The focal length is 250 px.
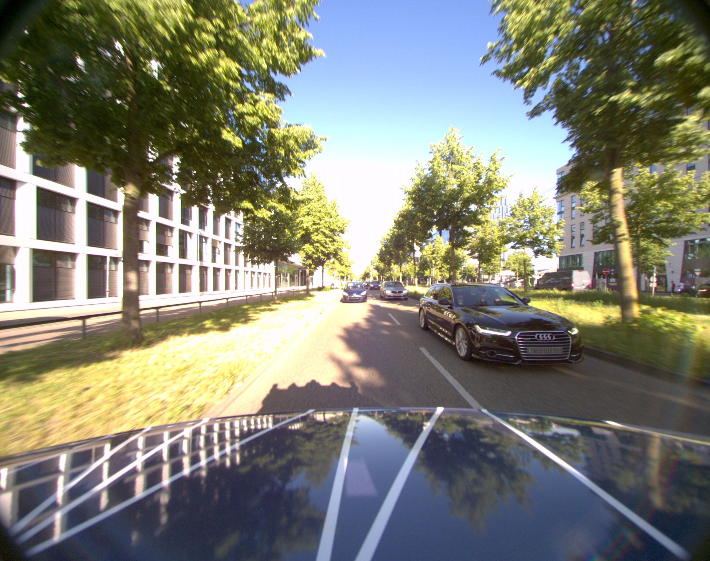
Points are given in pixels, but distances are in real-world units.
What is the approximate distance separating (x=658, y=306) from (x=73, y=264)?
32.6 meters

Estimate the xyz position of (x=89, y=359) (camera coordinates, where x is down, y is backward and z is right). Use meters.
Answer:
(1.54, -5.05, -5.41)

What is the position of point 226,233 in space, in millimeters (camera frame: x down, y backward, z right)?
(-6629, -33150, -17260)

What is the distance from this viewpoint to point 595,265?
44.7m

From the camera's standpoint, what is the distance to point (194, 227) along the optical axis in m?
26.4

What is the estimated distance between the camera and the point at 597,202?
15901mm

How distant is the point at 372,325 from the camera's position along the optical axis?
903 centimetres

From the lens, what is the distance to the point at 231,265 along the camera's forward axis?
3395 centimetres

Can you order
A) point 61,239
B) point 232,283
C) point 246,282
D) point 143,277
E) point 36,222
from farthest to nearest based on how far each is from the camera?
point 246,282, point 232,283, point 143,277, point 61,239, point 36,222

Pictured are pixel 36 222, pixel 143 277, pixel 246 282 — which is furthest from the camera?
pixel 246 282

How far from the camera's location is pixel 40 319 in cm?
1146

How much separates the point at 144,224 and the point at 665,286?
61.6 metres

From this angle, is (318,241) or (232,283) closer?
(318,241)

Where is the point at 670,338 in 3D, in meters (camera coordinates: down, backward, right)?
(1.05, -4.75, 5.98)

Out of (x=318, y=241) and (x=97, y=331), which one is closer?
(x=97, y=331)

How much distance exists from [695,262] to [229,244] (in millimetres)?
59851

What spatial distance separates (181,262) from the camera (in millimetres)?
24321

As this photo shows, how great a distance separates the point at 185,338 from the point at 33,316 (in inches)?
470

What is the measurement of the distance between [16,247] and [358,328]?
18046 millimetres

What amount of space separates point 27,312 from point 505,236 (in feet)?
120

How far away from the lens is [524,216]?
2562cm

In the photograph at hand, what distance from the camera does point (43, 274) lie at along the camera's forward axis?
13933 mm

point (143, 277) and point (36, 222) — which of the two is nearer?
point (36, 222)
